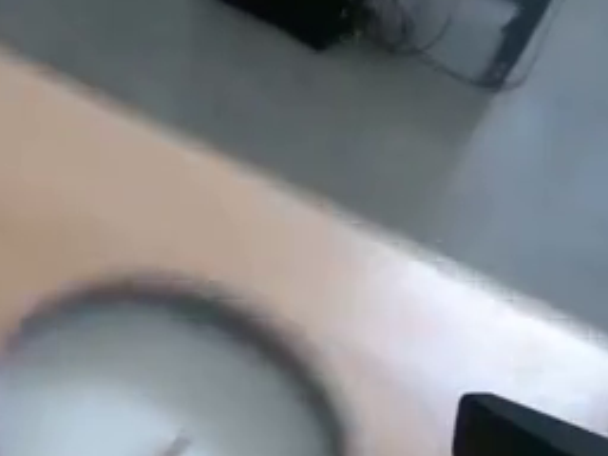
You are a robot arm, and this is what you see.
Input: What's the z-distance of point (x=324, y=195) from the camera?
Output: 80.7 in or so.
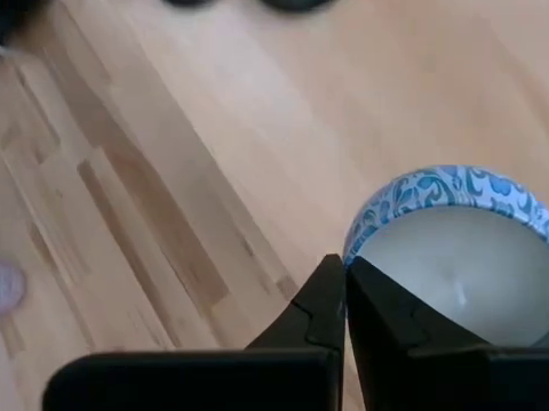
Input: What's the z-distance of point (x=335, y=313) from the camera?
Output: 2.7 in or so.
